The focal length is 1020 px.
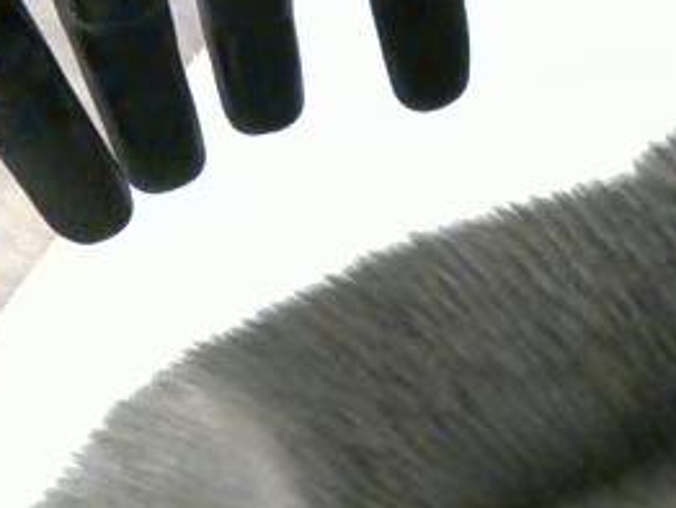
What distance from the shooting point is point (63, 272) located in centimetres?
55.5

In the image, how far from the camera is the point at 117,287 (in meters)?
0.494

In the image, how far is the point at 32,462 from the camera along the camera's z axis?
43.1 centimetres

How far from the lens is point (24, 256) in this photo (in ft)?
1.927
